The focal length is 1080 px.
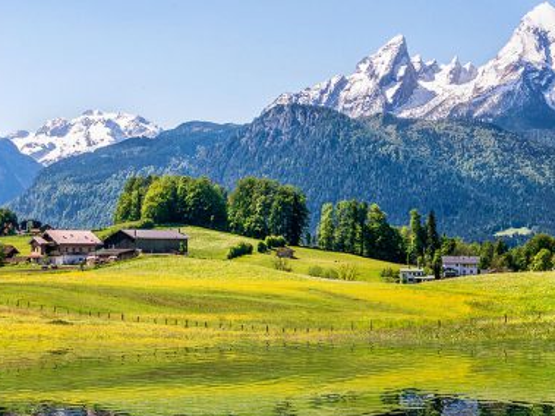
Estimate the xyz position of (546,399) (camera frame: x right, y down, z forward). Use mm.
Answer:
(14543, 10438, 60388)

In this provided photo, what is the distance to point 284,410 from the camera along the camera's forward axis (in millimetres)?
54519

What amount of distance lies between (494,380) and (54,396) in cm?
2853

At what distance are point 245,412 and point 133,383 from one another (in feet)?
43.3

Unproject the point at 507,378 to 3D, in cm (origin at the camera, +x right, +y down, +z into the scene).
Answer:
(1462, 1099, 7097)

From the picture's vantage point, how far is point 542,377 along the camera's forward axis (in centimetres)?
7165

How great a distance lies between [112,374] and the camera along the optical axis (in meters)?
69.6

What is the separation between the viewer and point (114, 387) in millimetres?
62313

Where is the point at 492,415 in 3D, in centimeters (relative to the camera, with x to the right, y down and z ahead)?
(1055, 1027, 5455)

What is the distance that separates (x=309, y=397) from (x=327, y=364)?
20697mm

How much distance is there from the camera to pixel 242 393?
61372 mm

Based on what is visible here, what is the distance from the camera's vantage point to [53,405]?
178 feet

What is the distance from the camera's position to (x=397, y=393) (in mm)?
62706

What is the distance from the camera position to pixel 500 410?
56.0 meters

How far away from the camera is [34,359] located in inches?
3050
